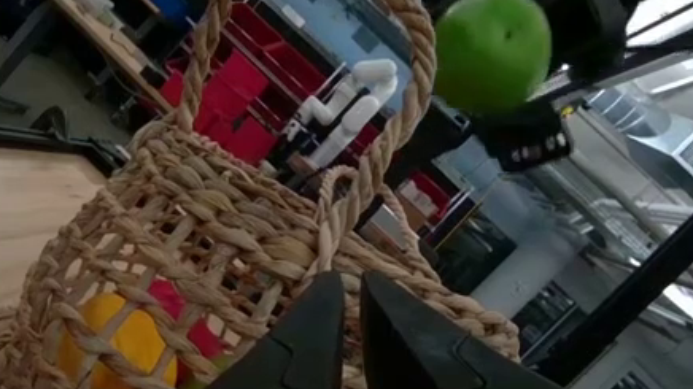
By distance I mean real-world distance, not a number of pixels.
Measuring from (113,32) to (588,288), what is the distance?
4.12 meters

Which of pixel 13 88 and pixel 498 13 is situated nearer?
pixel 498 13

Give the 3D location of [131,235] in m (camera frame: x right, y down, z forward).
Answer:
(-0.088, 0.017, 0.203)

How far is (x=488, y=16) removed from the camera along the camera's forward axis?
345 millimetres

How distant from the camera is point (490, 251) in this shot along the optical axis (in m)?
4.50

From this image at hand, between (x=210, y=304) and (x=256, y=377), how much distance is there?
13.1 cm

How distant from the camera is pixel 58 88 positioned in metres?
3.98

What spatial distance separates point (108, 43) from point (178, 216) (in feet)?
8.73

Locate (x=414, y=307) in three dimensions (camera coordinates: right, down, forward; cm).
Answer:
(1.1, 1.9, 8.6)

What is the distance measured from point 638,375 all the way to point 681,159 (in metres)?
2.11

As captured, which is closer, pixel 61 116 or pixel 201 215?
pixel 201 215

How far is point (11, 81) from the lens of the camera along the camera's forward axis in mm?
3340

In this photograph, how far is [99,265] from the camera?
0.645 ft

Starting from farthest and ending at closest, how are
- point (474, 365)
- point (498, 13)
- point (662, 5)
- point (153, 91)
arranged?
1. point (662, 5)
2. point (153, 91)
3. point (498, 13)
4. point (474, 365)

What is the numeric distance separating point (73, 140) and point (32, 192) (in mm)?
214

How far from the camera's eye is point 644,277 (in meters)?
0.69

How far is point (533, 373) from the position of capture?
6.5cm

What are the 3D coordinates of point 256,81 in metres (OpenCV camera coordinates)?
(-0.435, -0.540, 2.462)

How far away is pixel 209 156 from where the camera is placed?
0.23m

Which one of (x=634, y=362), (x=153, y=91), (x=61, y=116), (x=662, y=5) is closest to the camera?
(x=61, y=116)

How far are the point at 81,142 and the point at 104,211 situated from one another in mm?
608

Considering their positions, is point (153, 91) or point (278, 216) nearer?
point (278, 216)

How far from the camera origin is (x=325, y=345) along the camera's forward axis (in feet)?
0.23
